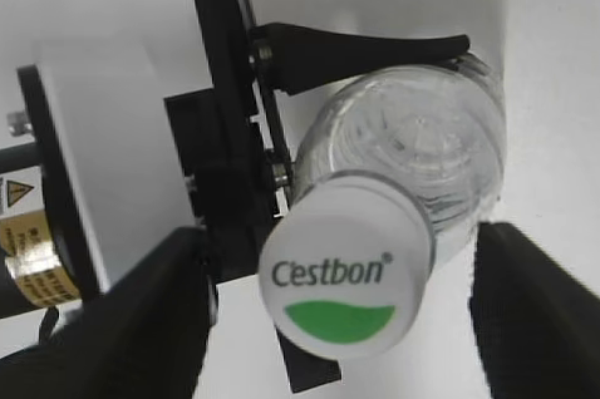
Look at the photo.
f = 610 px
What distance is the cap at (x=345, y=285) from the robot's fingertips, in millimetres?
8mm
